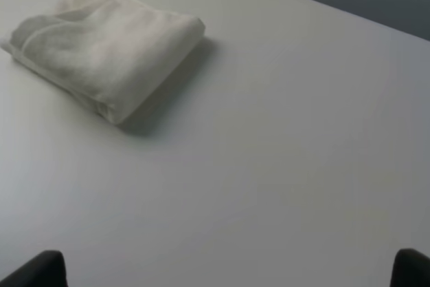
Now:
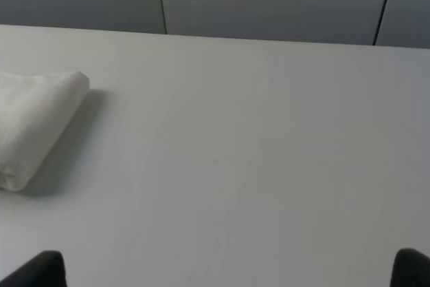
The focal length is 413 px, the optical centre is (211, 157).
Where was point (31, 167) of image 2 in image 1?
[132, 106]
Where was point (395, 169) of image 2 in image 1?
out of view
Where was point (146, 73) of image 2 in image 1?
[263, 33]
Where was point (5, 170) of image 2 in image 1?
[109, 104]
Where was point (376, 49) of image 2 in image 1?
out of view
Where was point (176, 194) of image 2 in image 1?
[256, 174]
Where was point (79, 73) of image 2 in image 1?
[197, 20]
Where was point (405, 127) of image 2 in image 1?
out of view
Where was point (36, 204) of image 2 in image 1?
[127, 141]
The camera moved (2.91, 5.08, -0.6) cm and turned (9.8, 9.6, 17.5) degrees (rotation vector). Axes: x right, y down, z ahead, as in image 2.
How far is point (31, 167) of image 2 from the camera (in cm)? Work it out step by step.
Same point in image 1: (132, 106)
Lens distortion: small
Without the rotation = (132, 106) rotated by (-9.8, -9.6, -17.5) degrees = (57, 213)
Parallax in y = 213 - 167 = 46 px
Pixels from centre = 213 - 157 = 56 px
Depth = (focal length * move down - pixels from centre * move ahead) / parallax = (413 * 5.08 - 56 * (-0.6)) / 46 = (2098.04 - (-33.6)) / 46 = 2131.64 / 46 = 46.3 cm
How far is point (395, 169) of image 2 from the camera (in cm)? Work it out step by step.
Same point in image 1: out of view, so can't triangulate
Estimated depth ~ 47.6 cm
